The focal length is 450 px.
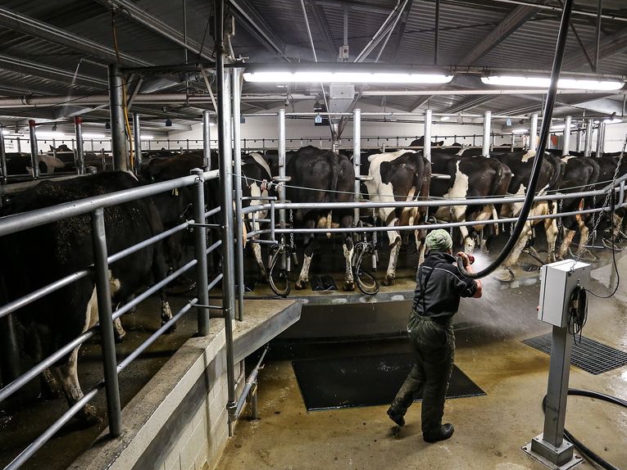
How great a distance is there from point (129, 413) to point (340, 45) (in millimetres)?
9575

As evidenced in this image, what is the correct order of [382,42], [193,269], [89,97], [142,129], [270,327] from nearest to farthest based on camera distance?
1. [270,327]
2. [193,269]
3. [89,97]
4. [382,42]
5. [142,129]

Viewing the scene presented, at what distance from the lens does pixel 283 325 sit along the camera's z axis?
4.35m

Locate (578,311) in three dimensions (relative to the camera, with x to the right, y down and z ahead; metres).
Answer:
(1.92, 0.56, 3.39)

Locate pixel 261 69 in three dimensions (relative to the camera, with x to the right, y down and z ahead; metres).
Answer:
(-0.47, -1.46, 3.97)

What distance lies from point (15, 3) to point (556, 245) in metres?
9.83

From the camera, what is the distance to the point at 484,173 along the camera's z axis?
7.04 m

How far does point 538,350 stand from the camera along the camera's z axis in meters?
5.84

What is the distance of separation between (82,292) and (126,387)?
0.67m

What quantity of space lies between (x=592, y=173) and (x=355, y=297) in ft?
20.6

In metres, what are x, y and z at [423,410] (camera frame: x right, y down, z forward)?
(0.90, 1.45, 3.75)

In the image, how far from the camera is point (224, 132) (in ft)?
10.1

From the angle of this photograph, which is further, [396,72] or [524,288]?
[524,288]

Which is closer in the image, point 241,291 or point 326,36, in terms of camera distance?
point 241,291

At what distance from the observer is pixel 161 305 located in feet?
13.0

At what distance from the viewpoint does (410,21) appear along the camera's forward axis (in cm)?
751

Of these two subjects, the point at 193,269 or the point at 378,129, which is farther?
the point at 378,129

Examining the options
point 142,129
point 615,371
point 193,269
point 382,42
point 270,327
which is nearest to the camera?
point 270,327

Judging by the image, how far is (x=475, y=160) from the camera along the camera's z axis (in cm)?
721

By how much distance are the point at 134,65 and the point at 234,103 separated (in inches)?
240

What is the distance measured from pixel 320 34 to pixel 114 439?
8.97 metres

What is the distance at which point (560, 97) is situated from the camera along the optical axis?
1093 centimetres

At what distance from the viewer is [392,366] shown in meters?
5.23
